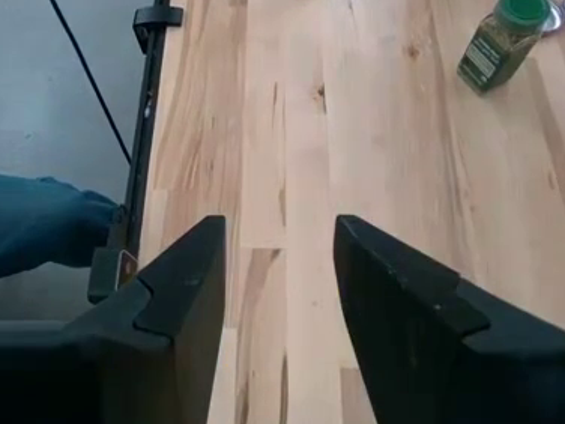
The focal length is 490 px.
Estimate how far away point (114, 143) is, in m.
1.365
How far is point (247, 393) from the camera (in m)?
0.407
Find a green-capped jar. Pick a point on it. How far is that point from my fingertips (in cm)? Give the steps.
Where the fingertips would meet: pixel (284, 242), depth ≈ 10.9 cm
Green-capped jar: pixel (505, 38), depth ≈ 44.6 cm
Forward = object depth - fingertip depth = 44.6 - 10.9 = 33.7 cm
Right of the fingertips ≈ 23.6 cm
Down from the fingertips ≈ -12.9 cm
Total distance = √(forward² + right² + down²) = √(33.7² + 23.6² + (-12.9)²) = 43.1 cm
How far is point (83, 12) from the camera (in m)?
1.574
